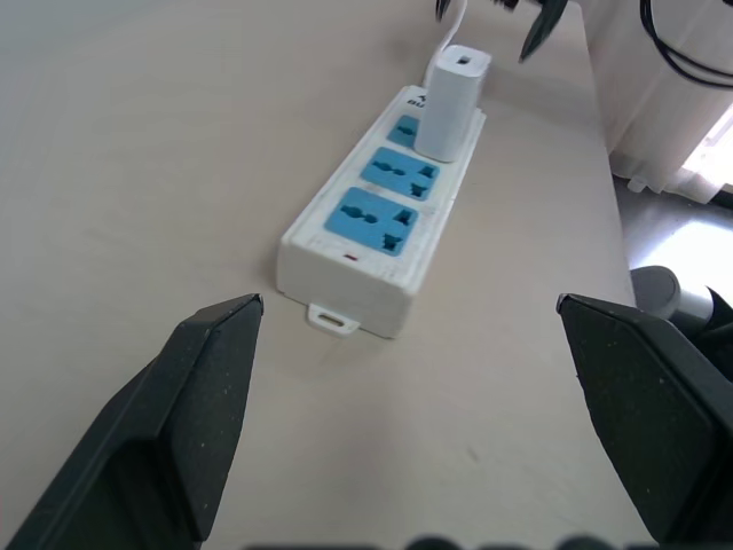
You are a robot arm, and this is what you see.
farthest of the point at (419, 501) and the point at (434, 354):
The point at (434, 354).
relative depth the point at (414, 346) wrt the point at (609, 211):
-4 inches.
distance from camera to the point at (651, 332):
3 inches.
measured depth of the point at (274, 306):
8 inches.
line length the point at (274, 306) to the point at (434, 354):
3 inches.
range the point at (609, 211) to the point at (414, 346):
7 inches.
